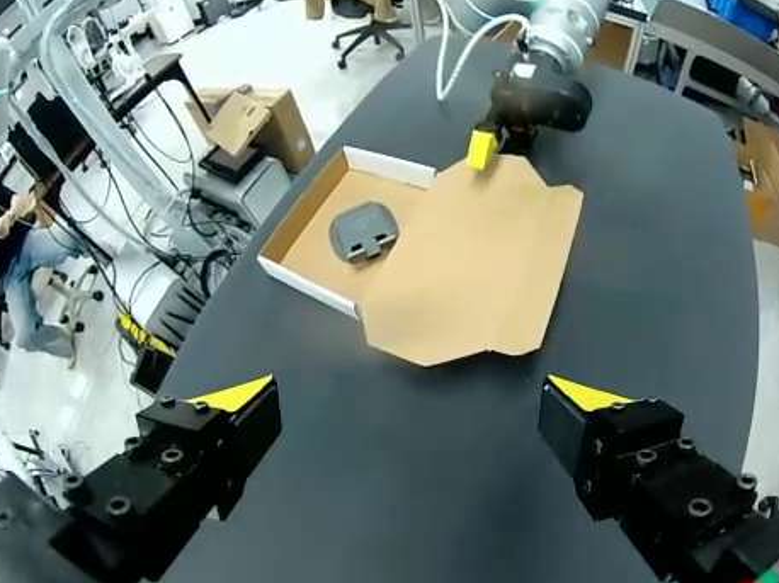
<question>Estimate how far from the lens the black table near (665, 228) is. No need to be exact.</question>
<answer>About 40cm</answer>
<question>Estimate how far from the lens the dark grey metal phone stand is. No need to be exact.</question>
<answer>About 42cm</answer>
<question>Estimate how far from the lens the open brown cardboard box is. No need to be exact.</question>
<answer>About 34cm</answer>
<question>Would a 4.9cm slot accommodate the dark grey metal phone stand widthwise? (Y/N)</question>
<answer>N</answer>
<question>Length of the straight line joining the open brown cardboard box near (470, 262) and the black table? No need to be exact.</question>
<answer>About 30cm</answer>
